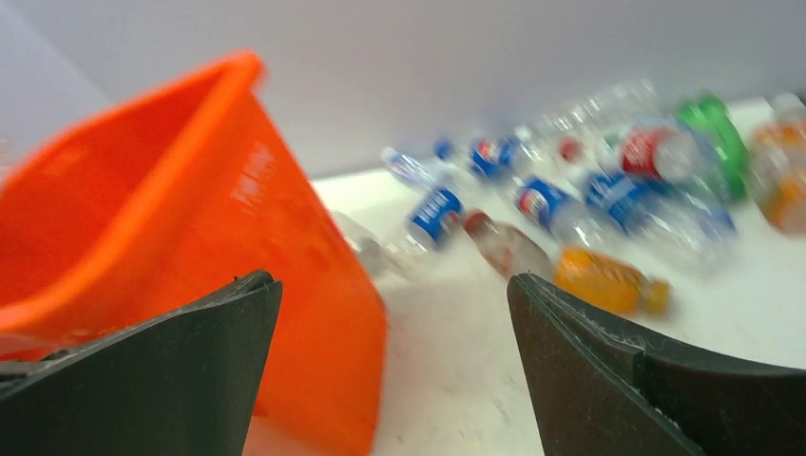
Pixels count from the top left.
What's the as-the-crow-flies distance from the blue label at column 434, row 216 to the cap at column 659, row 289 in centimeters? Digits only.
30.3
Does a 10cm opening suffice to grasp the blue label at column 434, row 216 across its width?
yes
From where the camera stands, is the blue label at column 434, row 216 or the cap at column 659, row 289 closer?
cap
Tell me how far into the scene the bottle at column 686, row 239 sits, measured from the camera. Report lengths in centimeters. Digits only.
49.0
